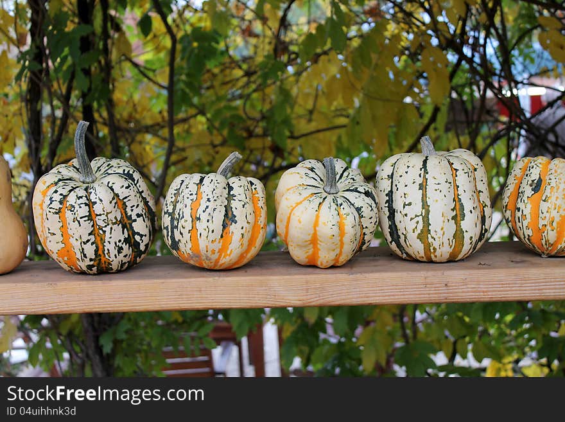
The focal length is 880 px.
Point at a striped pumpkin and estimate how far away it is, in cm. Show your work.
Location: (94, 212)
Endpoints: (63, 165), (128, 266)
Span in pixels = √((128 - 63)² + (266 - 165)²) = 120 px
Real span ≈ 12.4 cm
Distance from the camera = focal length × real span / span in pixels = 880 × 12.4 / 120 = 90.9 cm
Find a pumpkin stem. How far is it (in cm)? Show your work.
Location: (82, 154)
Endpoints: (78, 122), (86, 182)
Span in pixels = √((86 - 78)² + (182 - 122)²) = 61 px
Real span ≈ 6.4 cm
Distance from the camera = focal length × real span / span in pixels = 880 × 6.4 / 61 = 92.3 cm
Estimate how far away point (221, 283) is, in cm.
87.4
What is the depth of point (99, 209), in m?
0.895
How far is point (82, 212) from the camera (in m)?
0.890
